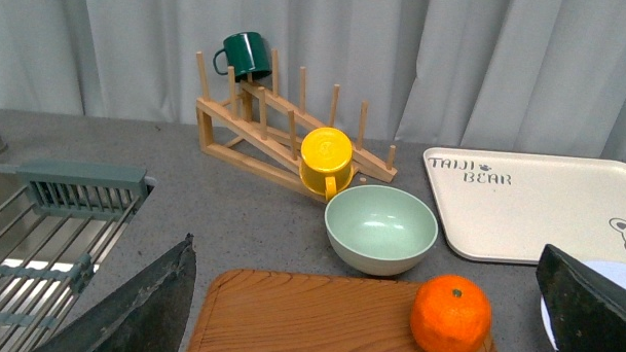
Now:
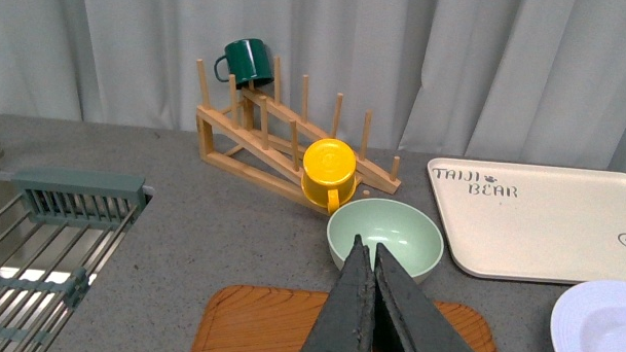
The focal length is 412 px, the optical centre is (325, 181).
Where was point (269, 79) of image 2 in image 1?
[267, 72]
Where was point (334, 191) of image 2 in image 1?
[331, 179]
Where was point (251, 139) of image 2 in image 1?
[250, 130]
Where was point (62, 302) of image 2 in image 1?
[68, 287]
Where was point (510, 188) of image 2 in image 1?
[504, 176]
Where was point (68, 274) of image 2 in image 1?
[71, 264]
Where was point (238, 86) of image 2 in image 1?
[237, 79]
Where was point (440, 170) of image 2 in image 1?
[436, 159]
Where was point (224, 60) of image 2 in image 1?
[223, 53]
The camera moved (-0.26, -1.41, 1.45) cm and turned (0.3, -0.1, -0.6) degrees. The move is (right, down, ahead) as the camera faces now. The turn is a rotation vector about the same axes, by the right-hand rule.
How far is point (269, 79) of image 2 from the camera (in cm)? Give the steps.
Same point in image 1: (267, 72)
Lens distortion: small
Without the rotation = (267, 72) rotated by (-0.3, 0.1, 0.6) degrees = (269, 74)
Shift in y = 74 - 79 = -5 px, too small to triangulate
Depth: about 69.8 cm
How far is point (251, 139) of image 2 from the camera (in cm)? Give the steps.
Same point in image 1: (250, 130)
Lens distortion: small
Without the rotation = (250, 130) rotated by (-0.3, 0.1, 0.6) degrees = (251, 131)
Shift in y = 131 - 139 = -8 px, too small to triangulate
Depth: about 61.6 cm
